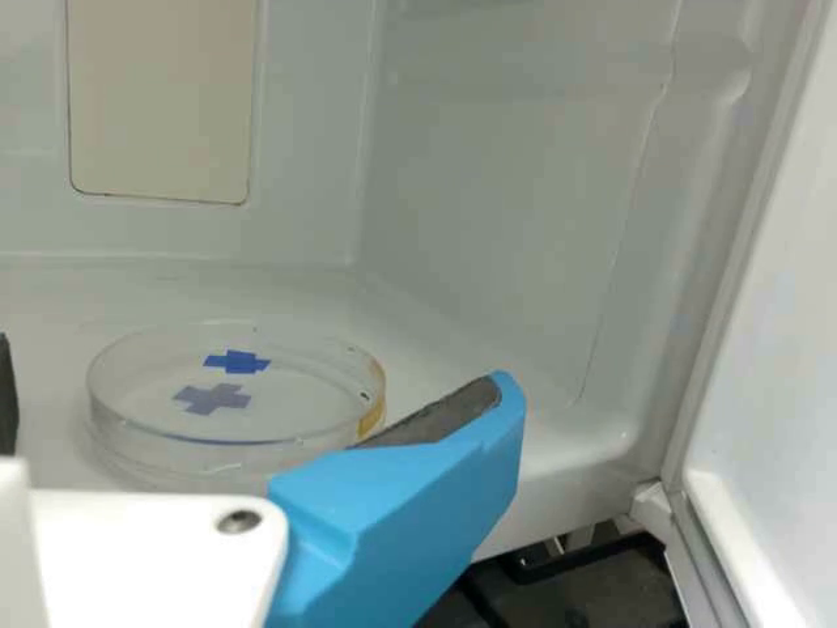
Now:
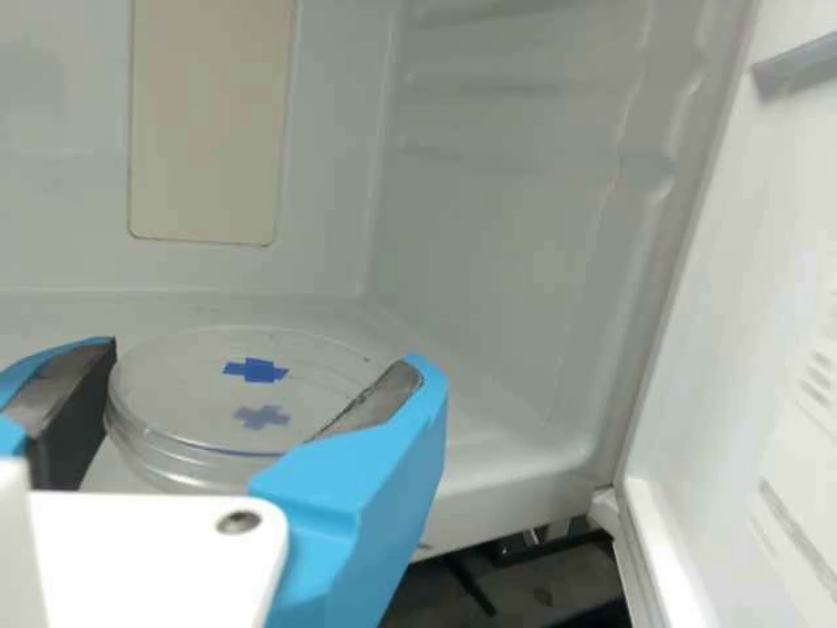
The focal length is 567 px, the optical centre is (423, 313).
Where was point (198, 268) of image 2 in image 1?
[158, 231]
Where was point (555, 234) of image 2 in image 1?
[584, 167]
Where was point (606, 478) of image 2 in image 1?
[651, 469]
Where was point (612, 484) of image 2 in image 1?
[660, 477]
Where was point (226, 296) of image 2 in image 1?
[193, 263]
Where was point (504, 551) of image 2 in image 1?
[522, 562]
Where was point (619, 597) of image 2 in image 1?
[673, 620]
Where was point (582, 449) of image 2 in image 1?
[623, 435]
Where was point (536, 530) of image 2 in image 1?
[561, 537]
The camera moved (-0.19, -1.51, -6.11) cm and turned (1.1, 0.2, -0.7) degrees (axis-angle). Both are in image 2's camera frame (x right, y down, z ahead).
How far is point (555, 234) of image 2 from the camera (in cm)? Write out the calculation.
In image 1: (584, 167)
Lens distortion: small
With the camera's turn undone = (584, 167) rotated by (-1.1, -0.2, 0.7) degrees = (583, 181)
Disparity in y = 181 − 234 = -53 px
Pixels from centre = 181 − 313 = -132 px
Depth = (focal length × move down − pixels from centre × move ahead) / disparity = (567 × (-1.51) − (-132) × (-6.11)) / (-53) = (-856.17 − 806.52) / (-53) = -1662.69 / (-53) = 31.4 cm
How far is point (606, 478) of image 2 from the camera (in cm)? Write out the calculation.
In image 1: (651, 469)
Lens distortion: small
With the camera's turn undone = (651, 469) rotated by (-1.1, -0.2, 0.7) degrees = (648, 483)
Disparity in x = 648 − 606 = 42 px
Pixels from centre = 648 − 423 = 225 px
Depth = (focal length × move right − pixels from centre × move ahead) / disparity = (567 × (-0.19) − 225 × (-6.11)) / 42 = (-107.73 − (-1374.75)) / 42 = 1267.02 / 42 = 30.2 cm
